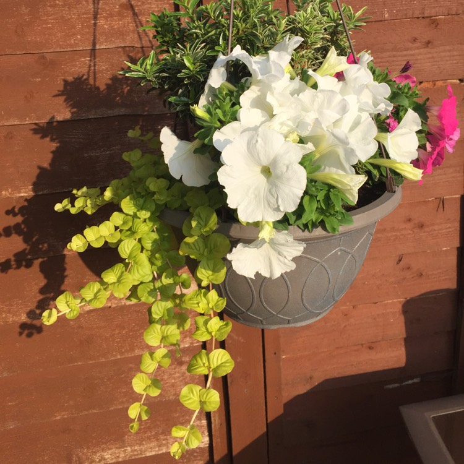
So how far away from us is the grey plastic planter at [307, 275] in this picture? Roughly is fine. 91 cm
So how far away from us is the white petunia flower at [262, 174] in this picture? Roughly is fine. 80 cm
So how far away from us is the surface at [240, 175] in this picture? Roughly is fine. 79 cm
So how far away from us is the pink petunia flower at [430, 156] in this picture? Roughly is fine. 95 cm
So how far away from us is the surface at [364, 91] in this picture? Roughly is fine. 85 cm
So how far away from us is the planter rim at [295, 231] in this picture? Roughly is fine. 85 cm
